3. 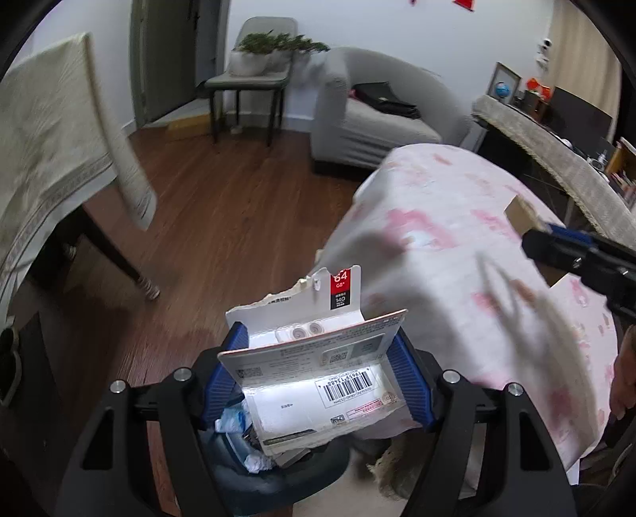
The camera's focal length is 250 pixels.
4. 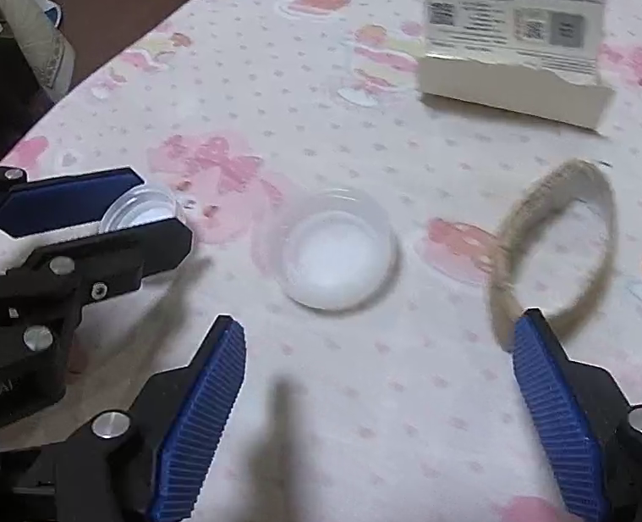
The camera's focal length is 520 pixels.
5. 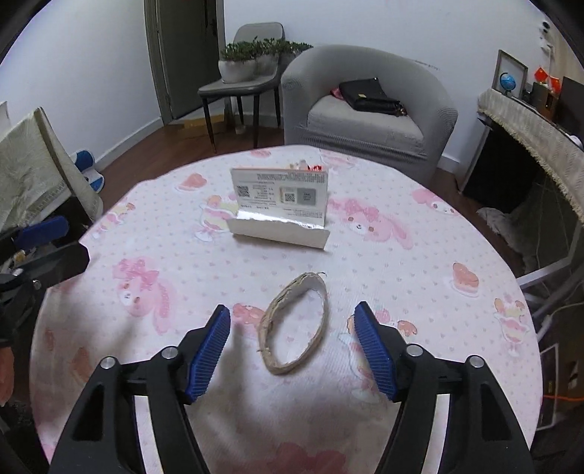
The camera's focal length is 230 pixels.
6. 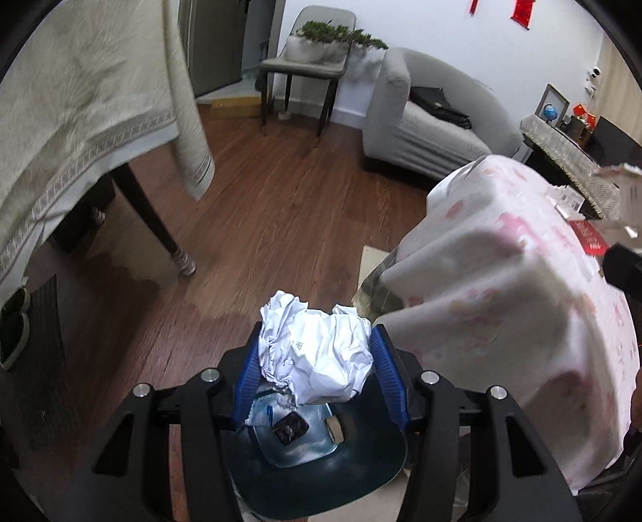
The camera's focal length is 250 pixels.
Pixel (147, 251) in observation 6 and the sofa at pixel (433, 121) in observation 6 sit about 48.2 in from each other.
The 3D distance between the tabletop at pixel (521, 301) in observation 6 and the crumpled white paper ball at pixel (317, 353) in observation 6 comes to 6.1 in.
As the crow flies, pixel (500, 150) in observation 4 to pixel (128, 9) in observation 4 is 61.4 in.
